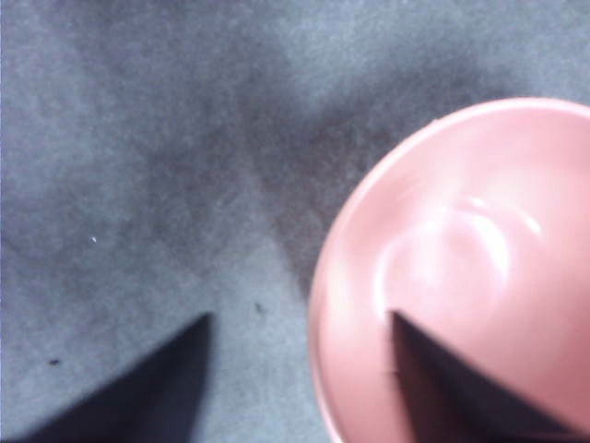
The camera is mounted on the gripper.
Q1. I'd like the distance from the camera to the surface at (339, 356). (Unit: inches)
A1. about 5.1 inches

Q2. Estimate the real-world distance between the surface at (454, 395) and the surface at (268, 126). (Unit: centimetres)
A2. about 11.3 centimetres

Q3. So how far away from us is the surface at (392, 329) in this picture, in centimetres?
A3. about 10.8 centimetres

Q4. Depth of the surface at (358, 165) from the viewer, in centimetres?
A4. about 16.2 centimetres

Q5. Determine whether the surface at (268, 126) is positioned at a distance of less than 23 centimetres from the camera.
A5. yes

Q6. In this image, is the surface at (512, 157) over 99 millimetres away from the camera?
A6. yes

